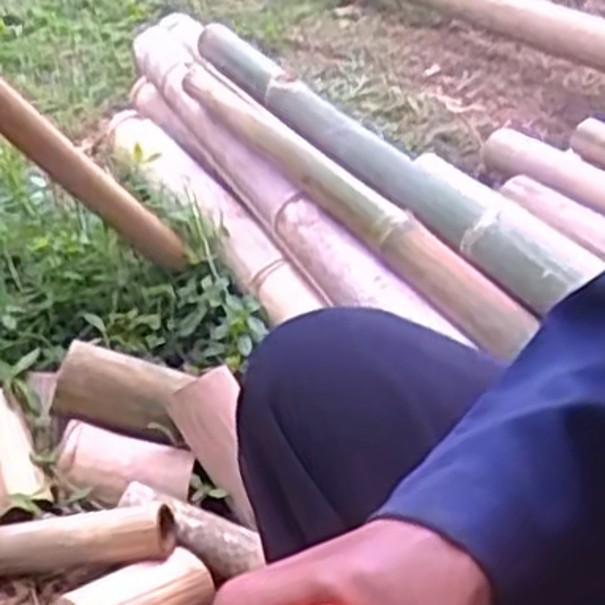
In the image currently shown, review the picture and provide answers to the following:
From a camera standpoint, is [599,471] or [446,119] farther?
[446,119]

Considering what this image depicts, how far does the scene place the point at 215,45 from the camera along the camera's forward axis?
1305mm

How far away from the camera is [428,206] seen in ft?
3.36

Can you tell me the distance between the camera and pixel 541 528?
1.076 feet

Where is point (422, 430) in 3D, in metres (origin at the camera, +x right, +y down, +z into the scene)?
(0.063, 0.067, 0.517)

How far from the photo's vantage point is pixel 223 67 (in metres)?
1.26

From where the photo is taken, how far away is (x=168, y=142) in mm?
1281

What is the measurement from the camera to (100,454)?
91.2cm

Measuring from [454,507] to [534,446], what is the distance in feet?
0.12

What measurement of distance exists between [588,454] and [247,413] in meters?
0.23

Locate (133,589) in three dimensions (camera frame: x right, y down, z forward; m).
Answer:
(-0.138, 0.234, 0.779)

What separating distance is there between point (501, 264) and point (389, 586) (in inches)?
24.97

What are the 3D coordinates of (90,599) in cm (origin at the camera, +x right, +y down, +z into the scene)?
(-16.8, 23.6, 75.8)

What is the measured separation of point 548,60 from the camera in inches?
71.33

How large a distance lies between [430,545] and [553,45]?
154.0 centimetres

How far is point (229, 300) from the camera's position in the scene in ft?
3.46

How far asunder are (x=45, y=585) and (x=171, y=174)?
0.52 metres

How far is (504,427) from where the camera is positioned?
1.150 feet

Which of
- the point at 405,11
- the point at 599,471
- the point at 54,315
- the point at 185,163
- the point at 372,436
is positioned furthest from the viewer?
the point at 405,11

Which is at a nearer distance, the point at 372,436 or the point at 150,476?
the point at 372,436

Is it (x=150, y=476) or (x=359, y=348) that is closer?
(x=359, y=348)

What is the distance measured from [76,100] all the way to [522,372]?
127.2 cm

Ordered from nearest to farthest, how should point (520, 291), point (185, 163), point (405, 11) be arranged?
1. point (520, 291)
2. point (185, 163)
3. point (405, 11)
